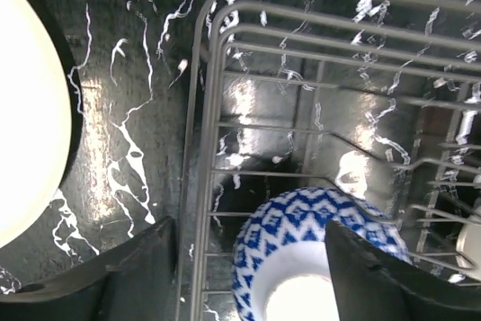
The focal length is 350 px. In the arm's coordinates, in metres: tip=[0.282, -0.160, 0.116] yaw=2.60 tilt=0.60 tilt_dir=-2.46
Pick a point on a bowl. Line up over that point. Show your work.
Bowl: pixel (284, 296)
Going straight down, the gripper lands at: (221, 163)
Error right in the picture ≈ 0.019 m
Error up in the picture ≈ -0.047 m
Picture right, in the arm's axes = (cos(yaw), sin(yaw)) = (cos(2.60), sin(2.60)) = (-0.857, 0.516)
Picture up, in the arm's axes = (-sin(yaw), cos(yaw)) = (-0.516, -0.857)
Move = error right × picture right + error up × picture up = 0.019 × (-0.857, 0.516) + (-0.047) × (-0.516, -0.857) = (0.008, 0.050) m
Target = tip + move = (0.282, -0.160) + (0.008, 0.050) = (0.290, -0.110) m
Distance to move = √(0.008² + 0.050²) = 0.051 m
Lined up before the move (within 0.02 m)? 0.051 ≥ 0.02, so no
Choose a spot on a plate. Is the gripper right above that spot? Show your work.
Plate: pixel (20, 132)
Going straight down, the gripper lands at: (221, 163)
Error right in the picture ≈ -0.121 m
Error up in the picture ≈ 0.026 m
Picture right, in the arm's axes = (cos(yaw), sin(yaw)) = (cos(2.60), sin(2.60)) = (-0.857, 0.516)
Picture up, in the arm's axes = (-sin(yaw), cos(yaw)) = (-0.516, -0.857)
Move = error right × picture right + error up × picture up = -0.121 × (-0.857, 0.516) + 0.026 × (-0.516, -0.857) = (0.090, -0.085) m
Target = tip + move = (0.282, -0.160) + (0.090, -0.085) = (0.372, -0.245) m
Distance to move = √(0.090² + (-0.085)²) = 0.124 m
Lined up (within 0.02 m)? 0.124 ≥ 0.02, so no
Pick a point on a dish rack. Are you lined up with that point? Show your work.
Dish rack: pixel (322, 40)
Going straight down, the gripper lands at: (221, 163)
Error right in the picture ≈ 0.068 m
Error up in the picture ≈ 0.083 m
Picture right, in the arm's axes = (cos(yaw), sin(yaw)) = (cos(2.60), sin(2.60)) = (-0.857, 0.516)
Picture up, in the arm's axes = (-sin(yaw), cos(yaw)) = (-0.516, -0.857)
Move = error right × picture right + error up × picture up = 0.068 × (-0.857, 0.516) + 0.083 × (-0.516, -0.857) = (-0.101, -0.036) m
Target = tip + move = (0.282, -0.160) + (-0.101, -0.036) = (0.181, -0.196) m
Distance to move = √((-0.101)² + (-0.036)²) = 0.107 m
Lined up (within 0.02 m)? 0.107 ≥ 0.02, so no
